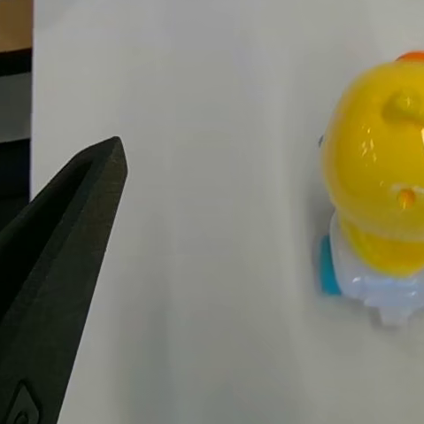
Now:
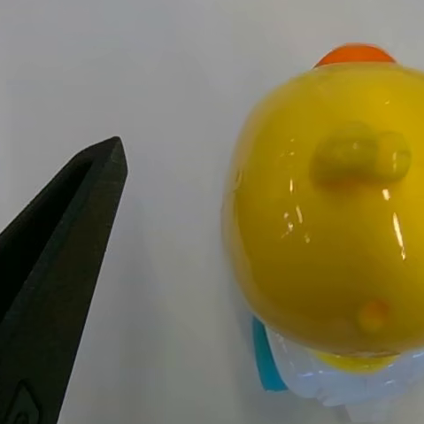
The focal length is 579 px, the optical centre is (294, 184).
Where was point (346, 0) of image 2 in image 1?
out of view
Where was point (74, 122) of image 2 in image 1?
[211, 87]
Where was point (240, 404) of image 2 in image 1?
[304, 304]
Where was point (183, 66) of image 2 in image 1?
[295, 57]
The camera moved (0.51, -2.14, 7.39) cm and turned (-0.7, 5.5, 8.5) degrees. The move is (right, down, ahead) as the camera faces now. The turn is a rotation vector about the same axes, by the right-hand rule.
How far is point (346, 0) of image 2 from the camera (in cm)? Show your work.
Match in image 1: out of view, so can't triangulate
Depth by eye ≈ 24.4 cm
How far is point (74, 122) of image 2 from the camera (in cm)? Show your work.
Match in image 1: (211, 87)
Lens distortion: small
Without the rotation = (211, 87) rotated by (0.7, -5.5, -8.5) degrees = (139, 96)
Shift in x = 139 - 74 = 65 px
Pixels from centre = 139 - 294 = -155 px
Depth = (focal length * move right - pixels from centre * move ahead) / shift = (579 * 0.51 - (-155) * 7.39) / 65 = (295.29 - (-1145.45)) / 65 = 1440.74 / 65 = 22.2 cm
